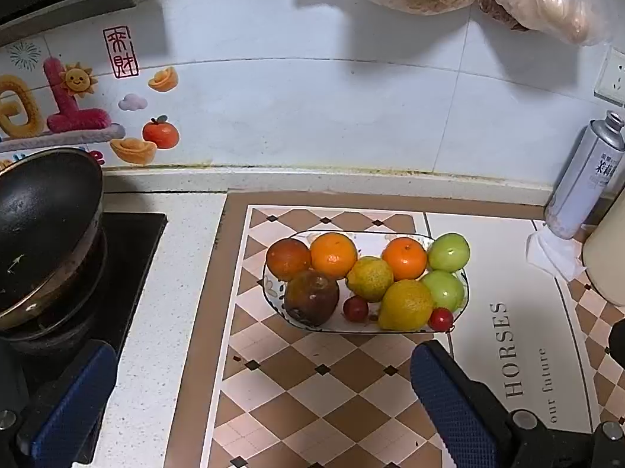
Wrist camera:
> If you stood in front of the camera looking at it, would the wok be on your right?
A. yes B. no
A
> If the wok were moved to the other side of the dark brown fruit at (313, 295), which way would it travel in the picture, left or right?
A. right B. left
A
